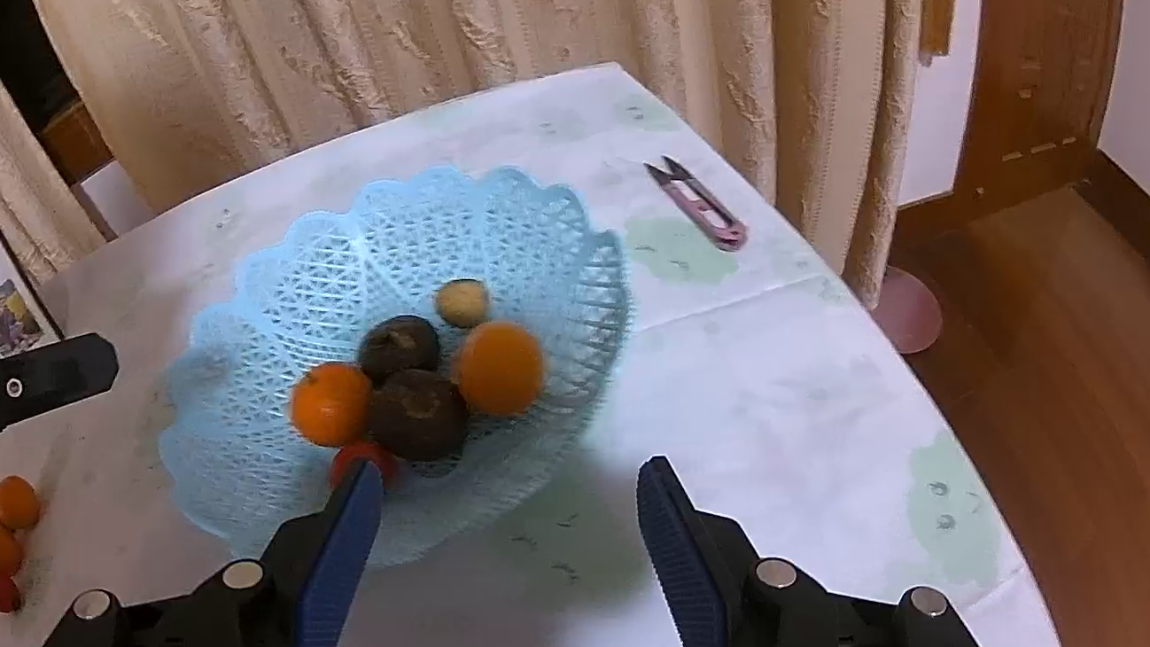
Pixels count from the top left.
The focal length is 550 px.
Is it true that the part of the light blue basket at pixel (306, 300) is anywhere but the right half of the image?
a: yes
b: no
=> a: yes
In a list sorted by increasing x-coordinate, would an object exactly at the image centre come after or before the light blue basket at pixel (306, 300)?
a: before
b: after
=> b: after
